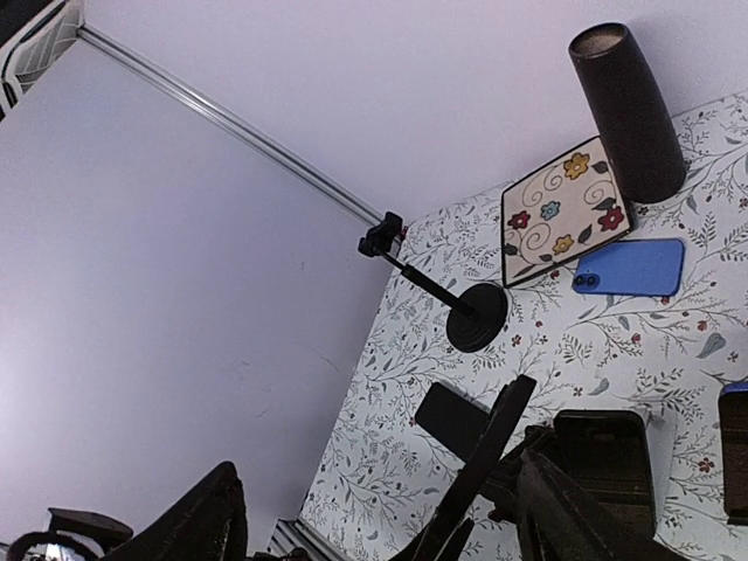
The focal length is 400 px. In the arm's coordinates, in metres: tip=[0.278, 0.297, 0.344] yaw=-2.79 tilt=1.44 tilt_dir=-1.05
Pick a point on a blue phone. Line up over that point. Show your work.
Blue phone: at (637, 268)
Spot straight below the gripper: (679, 531)
Gap right in the image ~ 0.090 m, after correcting for the viewing angle (in raw pixels, the point is left of the landing spot)
Gap up in the image ~ 0.275 m
Image right, in the arm's axes = (cos(yaw), sin(yaw)) = (cos(-2.79), sin(-2.79)) = (-0.939, -0.344)
Image up, in the arm's axes = (-sin(yaw), cos(yaw)) = (0.344, -0.939)
Move = gap right * image right + gap up * image up = 0.090 * (-0.939, -0.344) + 0.275 * (0.344, -0.939) = (0.010, -0.289) m
Goal = tip + move = (0.278, 0.297) + (0.010, -0.289) = (0.288, 0.008) m
Length of the move = sqrt(0.010**2 + (-0.289)**2) = 0.289 m
Lined up before the move (within 0.02 m)? 0.289 >= 0.02, so no
